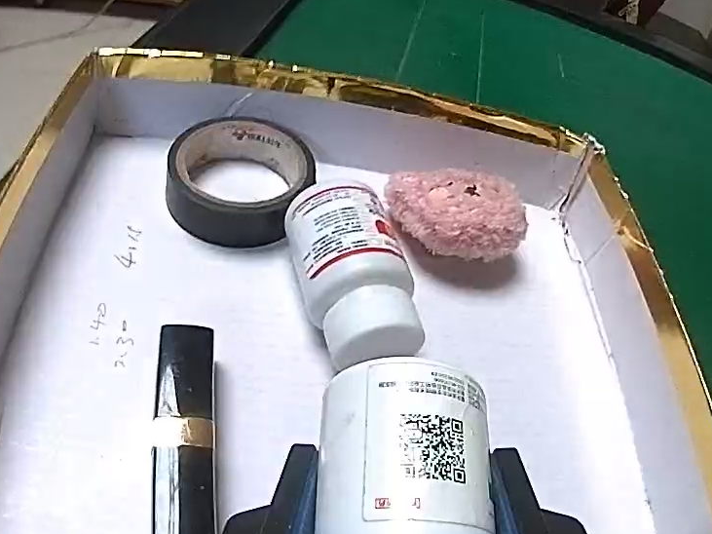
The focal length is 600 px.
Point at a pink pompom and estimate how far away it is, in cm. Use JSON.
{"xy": [459, 212], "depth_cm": 21.8}
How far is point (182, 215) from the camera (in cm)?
20.8
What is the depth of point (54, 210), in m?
0.194
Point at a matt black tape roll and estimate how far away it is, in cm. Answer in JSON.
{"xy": [215, 221], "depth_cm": 20.4}
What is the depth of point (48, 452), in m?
0.149
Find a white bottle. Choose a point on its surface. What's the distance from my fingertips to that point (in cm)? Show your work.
Where the fingertips would meet: at (399, 480), depth ≈ 13.1 cm
White bottle: at (405, 515), depth ≈ 9.1 cm
Forward = object depth - fingertip depth = 9.1 - 13.1 = -4.0 cm
Right of the fingertips ≈ 0.1 cm
Down from the fingertips ≈ -0.5 cm
Total distance = √(forward² + right² + down²) = √((-4.0)² + 0.1² + (-0.5)²) = 4.0 cm
